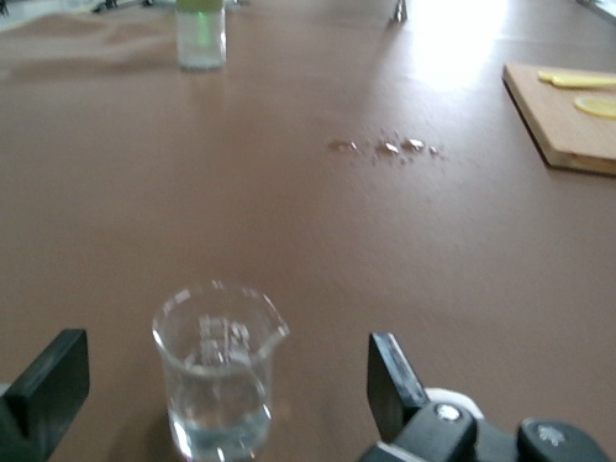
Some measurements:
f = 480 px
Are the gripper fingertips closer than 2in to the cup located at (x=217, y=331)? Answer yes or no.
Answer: No.
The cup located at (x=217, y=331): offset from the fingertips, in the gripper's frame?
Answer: Left by 0.5in; down by 1.5in; forward by 3.3in.
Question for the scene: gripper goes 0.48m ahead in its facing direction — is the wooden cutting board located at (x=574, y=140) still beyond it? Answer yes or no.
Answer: No.
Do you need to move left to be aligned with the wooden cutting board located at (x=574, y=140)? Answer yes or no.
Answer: No.
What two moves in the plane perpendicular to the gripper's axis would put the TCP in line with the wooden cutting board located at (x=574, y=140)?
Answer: Right by 12.4in; up by 2.0in.
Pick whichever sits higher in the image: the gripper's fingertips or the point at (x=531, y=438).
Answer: The gripper's fingertips.
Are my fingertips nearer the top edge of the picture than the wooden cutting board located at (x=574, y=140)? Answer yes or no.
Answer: No.
